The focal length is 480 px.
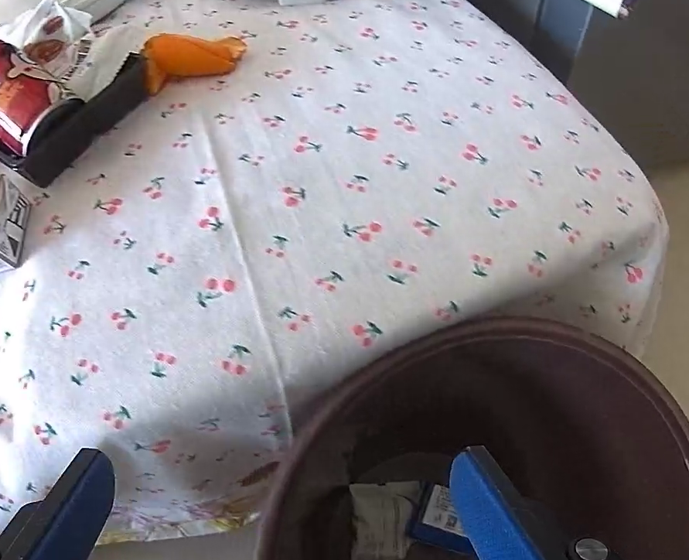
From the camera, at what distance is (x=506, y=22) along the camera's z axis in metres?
0.490

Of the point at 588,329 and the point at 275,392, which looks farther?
the point at 588,329

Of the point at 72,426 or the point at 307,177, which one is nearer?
the point at 72,426

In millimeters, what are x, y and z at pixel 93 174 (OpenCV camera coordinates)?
(-151, -68, 258)

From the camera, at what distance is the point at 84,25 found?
10.45 inches

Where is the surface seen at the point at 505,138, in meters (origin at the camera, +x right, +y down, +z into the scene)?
(0.101, -0.089, 0.277)

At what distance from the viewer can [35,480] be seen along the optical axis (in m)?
0.179

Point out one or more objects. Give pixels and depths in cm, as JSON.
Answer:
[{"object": "white wrapper", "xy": [378, 528], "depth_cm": 42.1}, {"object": "blue box", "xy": [432, 517], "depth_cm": 42.8}, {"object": "brown trash bin", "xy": [616, 426], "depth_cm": 25.8}]

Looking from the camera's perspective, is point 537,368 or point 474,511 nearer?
point 474,511

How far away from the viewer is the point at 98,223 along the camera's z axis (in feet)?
0.777

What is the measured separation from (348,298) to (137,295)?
0.328 ft

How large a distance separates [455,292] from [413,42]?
0.225 metres

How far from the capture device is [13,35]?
25.9 centimetres

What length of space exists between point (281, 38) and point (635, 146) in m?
0.516

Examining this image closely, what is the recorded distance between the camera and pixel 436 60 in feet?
1.061

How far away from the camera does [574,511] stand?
313 millimetres

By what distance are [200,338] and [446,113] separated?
20.4 centimetres

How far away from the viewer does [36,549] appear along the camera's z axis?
6.0cm
